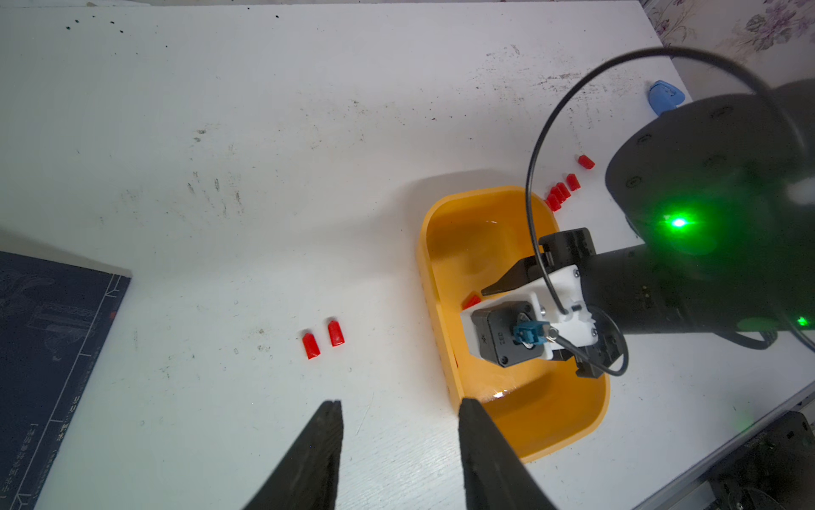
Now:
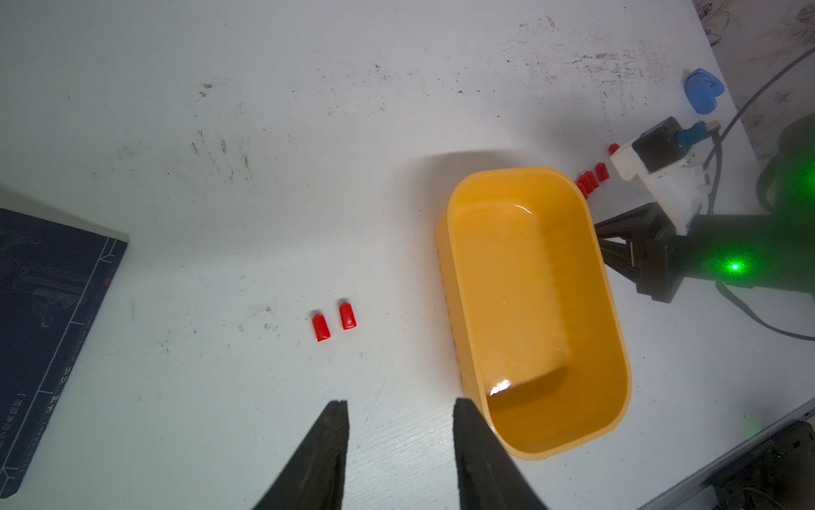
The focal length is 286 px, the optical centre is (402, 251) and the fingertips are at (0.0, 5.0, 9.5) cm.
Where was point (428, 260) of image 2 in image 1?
[410, 277]
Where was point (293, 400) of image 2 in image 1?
[286, 416]
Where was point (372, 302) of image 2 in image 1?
[359, 319]
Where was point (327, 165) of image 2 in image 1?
[312, 194]
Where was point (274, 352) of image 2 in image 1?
[268, 372]
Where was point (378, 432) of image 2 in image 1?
[369, 443]
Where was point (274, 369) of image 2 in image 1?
[268, 387]
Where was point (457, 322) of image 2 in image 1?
[439, 335]
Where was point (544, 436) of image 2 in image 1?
[531, 440]
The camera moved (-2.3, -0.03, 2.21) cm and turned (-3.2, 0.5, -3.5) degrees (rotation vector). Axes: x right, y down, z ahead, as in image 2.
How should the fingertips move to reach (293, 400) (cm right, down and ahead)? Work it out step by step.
Match in image 1: (286, 416)
Lens distortion: small, but non-square pixels can throw off triangulation
Estimated depth ≈ 26.4 cm
Right of the camera ≈ -10.2 cm
Down from the camera ≈ 12.8 cm
Offset = (right, down, depth) - fingertips = (-10.2, 12.8, 26.4) - (0.0, 5.0, 9.5) = (-10.2, 7.8, 16.9) cm
If I closed now, would that point be between the fingertips? no
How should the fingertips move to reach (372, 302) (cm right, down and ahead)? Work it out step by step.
Match in image 1: (359, 319)
Lens distortion: small
With the camera's turn undone = (359, 319) rotated by (3.2, -0.5, 3.5) degrees = (353, 300)
Shift in x = 353 - 372 = -19 px
Pixels from centre = 353 - 402 = -49 px
Depth = (focal length * move right - pixels from centre * move ahead) / shift = (286 * (-2.3) - (-49) * 2.21) / (-19) = (-657.8 - (-108.29)) / (-19) = -549.51 / (-19) = 28.9 cm
Right of the camera ≈ -3.0 cm
Down from the camera ≈ 4.8 cm
Offset = (right, down, depth) - fingertips = (-3.0, 4.8, 28.9) - (0.0, 5.0, 9.5) = (-3.0, -0.2, 19.4) cm
If I closed now, would that point be between the fingertips? no
